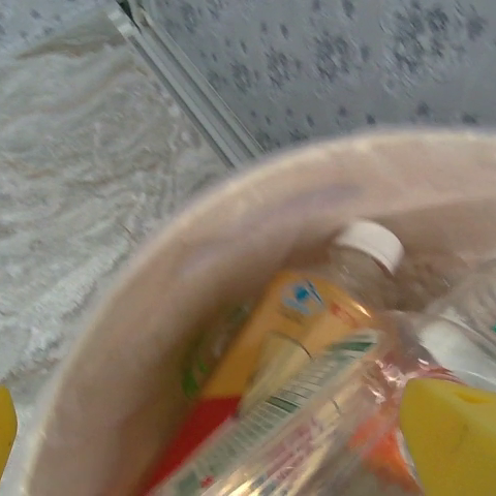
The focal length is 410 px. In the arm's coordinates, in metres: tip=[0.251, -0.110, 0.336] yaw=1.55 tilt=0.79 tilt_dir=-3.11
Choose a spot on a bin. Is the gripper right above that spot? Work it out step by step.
Bin: pixel (451, 190)
Where the gripper would land: (216, 399)
Error right in the picture ≈ 0.094 m
Error up in the picture ≈ 0.073 m
Picture right, in the arm's axes = (cos(yaw), sin(yaw)) = (cos(1.55), sin(1.55)) = (0.021, 1.000)
Picture up, in the arm's axes = (-sin(yaw), cos(yaw)) = (-1.000, 0.021)
Move = error right × picture right + error up × picture up = 0.094 × (0.021, 1.000) + 0.073 × (-1.000, 0.021) = (-0.071, 0.096) m
Goal = tip + move = (0.251, -0.110) + (-0.071, 0.096) = (0.180, -0.014) m
Length of the move = √((-0.071)² + 0.096²) = 0.119 m
Lined up (within 0.02 m)? 0.119 ≥ 0.02, so no
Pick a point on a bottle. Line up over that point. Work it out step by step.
Bottle: pixel (327, 300)
Where the gripper would land: (216, 399)
Error right in the picture ≈ 0.044 m
Error up in the picture ≈ 0.035 m
Picture right, in the arm's axes = (cos(yaw), sin(yaw)) = (cos(1.55), sin(1.55)) = (0.021, 1.000)
Picture up, in the arm's axes = (-sin(yaw), cos(yaw)) = (-1.000, 0.021)
Move = error right × picture right + error up × picture up = 0.044 × (0.021, 1.000) + 0.035 × (-1.000, 0.021) = (-0.034, 0.045) m
Goal = tip + move = (0.251, -0.110) + (-0.034, 0.045) = (0.217, -0.065) m
Length of the move = √((-0.034)² + 0.045²) = 0.056 m
Already lined up (within 0.02 m)? 0.056 ≥ 0.02, so no
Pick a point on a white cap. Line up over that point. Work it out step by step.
White cap: pixel (368, 237)
Where the gripper would land: (216, 399)
Error right in the picture ≈ 0.071 m
Error up in the picture ≈ 0.067 m
Picture right, in the arm's axes = (cos(yaw), sin(yaw)) = (cos(1.55), sin(1.55)) = (0.021, 1.000)
Picture up, in the arm's axes = (-sin(yaw), cos(yaw)) = (-1.000, 0.021)
Move = error right × picture right + error up × picture up = 0.071 × (0.021, 1.000) + 0.067 × (-1.000, 0.021) = (-0.066, 0.072) m
Goal = tip + move = (0.251, -0.110) + (-0.066, 0.072) = (0.185, -0.038) m
Length of the move = √((-0.066)² + 0.072²) = 0.098 m
Already lined up (within 0.02 m)? 0.098 ≥ 0.02, so no
